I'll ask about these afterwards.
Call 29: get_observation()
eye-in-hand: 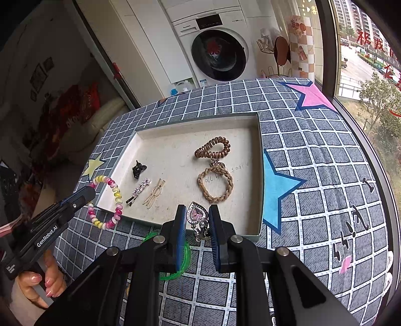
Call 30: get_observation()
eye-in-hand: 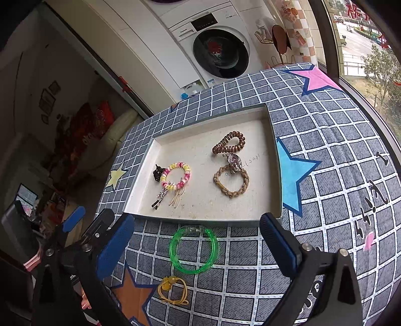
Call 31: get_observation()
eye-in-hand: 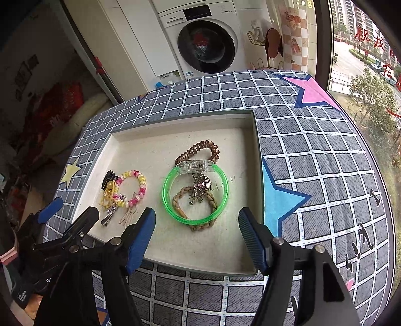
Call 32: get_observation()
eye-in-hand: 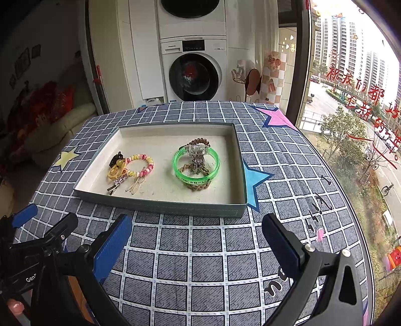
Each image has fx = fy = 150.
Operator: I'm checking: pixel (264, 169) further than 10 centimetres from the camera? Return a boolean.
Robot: True
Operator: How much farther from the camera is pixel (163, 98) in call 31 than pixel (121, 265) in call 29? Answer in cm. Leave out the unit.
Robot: 31.1
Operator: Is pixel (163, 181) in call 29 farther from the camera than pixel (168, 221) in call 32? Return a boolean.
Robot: True
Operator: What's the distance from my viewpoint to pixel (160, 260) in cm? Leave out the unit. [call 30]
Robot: 22.1
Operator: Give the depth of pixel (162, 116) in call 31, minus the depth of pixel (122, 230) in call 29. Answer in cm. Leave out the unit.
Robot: 8.0
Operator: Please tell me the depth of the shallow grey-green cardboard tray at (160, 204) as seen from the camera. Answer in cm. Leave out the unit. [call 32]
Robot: 19.5
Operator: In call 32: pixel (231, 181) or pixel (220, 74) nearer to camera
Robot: pixel (231, 181)
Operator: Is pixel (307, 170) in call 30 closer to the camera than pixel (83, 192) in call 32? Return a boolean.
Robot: True
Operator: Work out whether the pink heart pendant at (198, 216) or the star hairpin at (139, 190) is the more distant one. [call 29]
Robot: star hairpin
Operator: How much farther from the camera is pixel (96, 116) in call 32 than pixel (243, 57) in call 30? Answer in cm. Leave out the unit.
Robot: 26.1
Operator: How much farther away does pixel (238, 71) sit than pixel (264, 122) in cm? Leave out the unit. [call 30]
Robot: 78.2
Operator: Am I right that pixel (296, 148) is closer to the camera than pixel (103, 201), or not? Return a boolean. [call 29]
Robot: True
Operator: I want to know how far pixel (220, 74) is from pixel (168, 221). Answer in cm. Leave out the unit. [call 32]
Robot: 143.4
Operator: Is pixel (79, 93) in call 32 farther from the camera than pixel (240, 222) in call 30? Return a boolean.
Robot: True
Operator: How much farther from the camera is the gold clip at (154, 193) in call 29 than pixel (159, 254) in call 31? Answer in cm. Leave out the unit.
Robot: 9.2
